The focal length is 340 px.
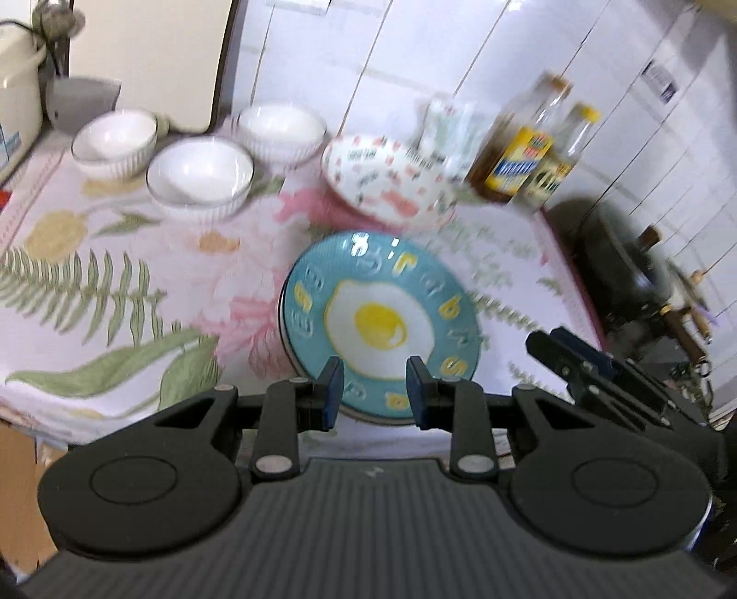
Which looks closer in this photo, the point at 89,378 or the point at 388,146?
the point at 89,378

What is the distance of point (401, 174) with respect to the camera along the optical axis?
1.748ft

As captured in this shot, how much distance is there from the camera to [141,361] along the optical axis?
0.863ft

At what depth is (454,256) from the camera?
0.478 meters

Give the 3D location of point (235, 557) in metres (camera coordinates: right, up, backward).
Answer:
(-0.021, -0.040, -0.036)

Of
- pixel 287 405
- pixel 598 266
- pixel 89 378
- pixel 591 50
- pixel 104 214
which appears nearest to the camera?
pixel 287 405

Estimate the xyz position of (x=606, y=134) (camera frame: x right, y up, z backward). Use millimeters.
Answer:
(475, 315, -535)

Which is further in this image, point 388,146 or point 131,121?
point 388,146

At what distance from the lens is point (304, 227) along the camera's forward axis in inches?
16.43

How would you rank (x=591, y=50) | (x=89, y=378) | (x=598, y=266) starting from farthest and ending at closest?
(x=598, y=266) > (x=591, y=50) > (x=89, y=378)

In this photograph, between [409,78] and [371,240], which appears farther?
[409,78]

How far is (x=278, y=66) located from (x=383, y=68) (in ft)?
0.521

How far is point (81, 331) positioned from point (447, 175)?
570 mm

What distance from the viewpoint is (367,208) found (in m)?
0.456

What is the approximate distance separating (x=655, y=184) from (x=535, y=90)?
19.22 inches

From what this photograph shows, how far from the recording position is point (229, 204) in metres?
0.323

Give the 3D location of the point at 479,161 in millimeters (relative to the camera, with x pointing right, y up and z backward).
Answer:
(195, 237, -591)

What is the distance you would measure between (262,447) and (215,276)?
12.32 inches

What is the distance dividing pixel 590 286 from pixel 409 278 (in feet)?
1.408

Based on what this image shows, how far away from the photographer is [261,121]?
0.445 meters

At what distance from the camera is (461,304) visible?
14.74 inches

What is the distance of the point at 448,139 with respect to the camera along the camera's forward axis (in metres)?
0.510

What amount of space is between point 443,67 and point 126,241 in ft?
1.648
